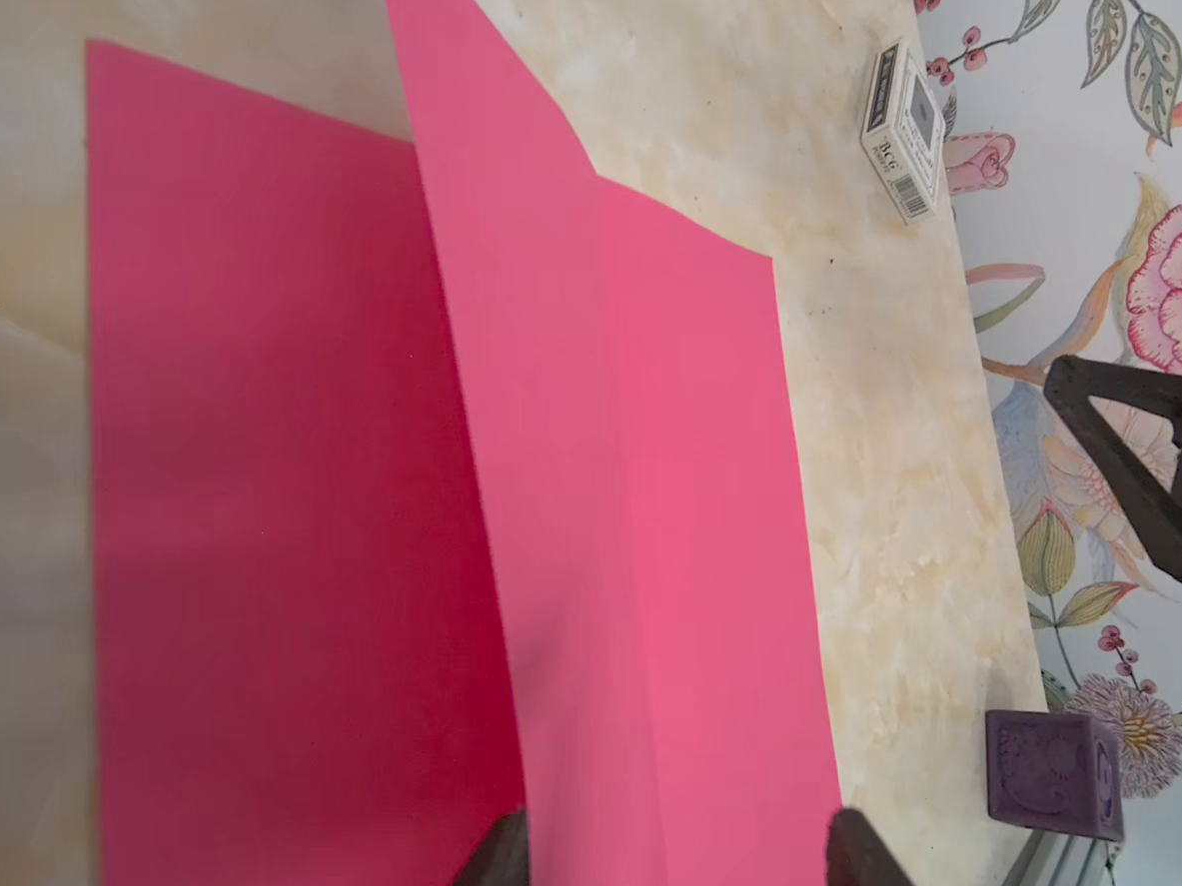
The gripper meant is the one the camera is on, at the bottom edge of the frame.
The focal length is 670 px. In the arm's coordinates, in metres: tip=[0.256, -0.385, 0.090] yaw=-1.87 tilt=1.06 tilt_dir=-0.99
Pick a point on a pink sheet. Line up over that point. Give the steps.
Pink sheet: at (663, 330)
Spot straight below the gripper: (411, 789)
Offset right in the image ~ 0.074 m
Offset up in the image ~ 0.129 m
Image right, in the arm's axes = (cos(yaw), sin(yaw)) = (cos(-1.87), sin(-1.87)) = (-0.295, -0.956)
Image up, in the arm's axes = (-sin(yaw), cos(yaw)) = (0.956, -0.295)
Move = offset right * image right + offset up * image up = 0.074 * (-0.295, -0.956) + 0.129 * (0.956, -0.295) = (0.101, -0.109) m
Goal = tip + move = (0.256, -0.385) + (0.101, -0.109) = (0.357, -0.494) m
Length of the move = sqrt(0.101**2 + (-0.109)**2) = 0.149 m
Lined up to begin with (within 0.02 m)? 0.149 >= 0.02, so no
